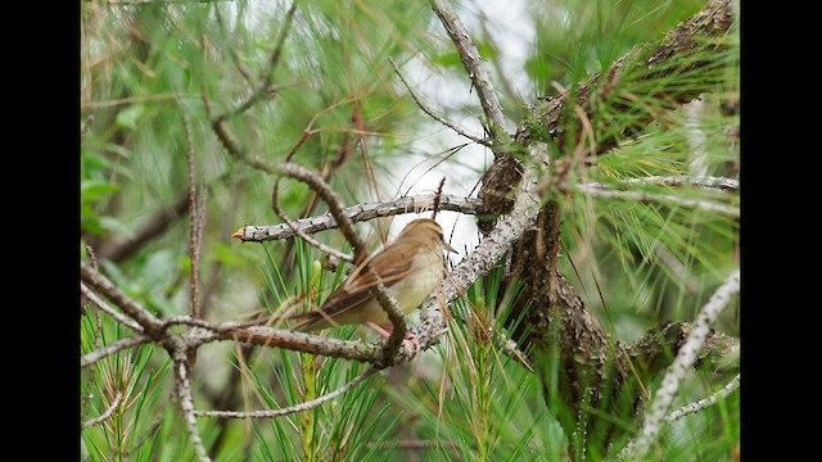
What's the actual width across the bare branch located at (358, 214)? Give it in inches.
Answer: About 0.4in across.
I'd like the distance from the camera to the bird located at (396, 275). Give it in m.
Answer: Roughly 1.027m from the viewpoint.
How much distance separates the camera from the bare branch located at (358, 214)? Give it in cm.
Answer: The camera is 97.1cm from the bare branch located at (358, 214).
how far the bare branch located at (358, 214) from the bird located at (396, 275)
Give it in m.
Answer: About 0.073m apart.
